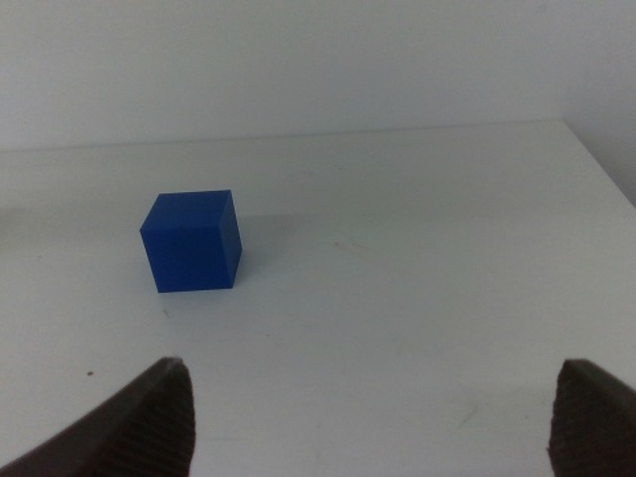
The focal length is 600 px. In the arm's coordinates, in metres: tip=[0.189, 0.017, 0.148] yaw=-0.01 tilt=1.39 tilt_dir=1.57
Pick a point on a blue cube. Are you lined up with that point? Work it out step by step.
Blue cube: pixel (188, 231)
Going straight down, the gripper lands: below the picture
Error right in the picture ≈ -0.111 m
Error up in the picture ≈ 0.246 m
Picture right, in the arm's axes = (cos(yaw), sin(yaw)) = (cos(-0.01), sin(-0.01)) = (1.000, -0.010)
Picture up, in the arm's axes = (-sin(yaw), cos(yaw)) = (0.010, 1.000)
Move = error right × picture right + error up × picture up = -0.111 × (1.000, -0.010) + 0.246 × (0.010, 1.000) = (-0.109, 0.247) m
New position = tip + move = (0.189, 0.017) + (-0.109, 0.247) = (0.080, 0.264) m
Length of the move = √((-0.109)² + 0.247²) = 0.270 m
Lined up (within 0.02 m)? 0.270 ≥ 0.02, so no
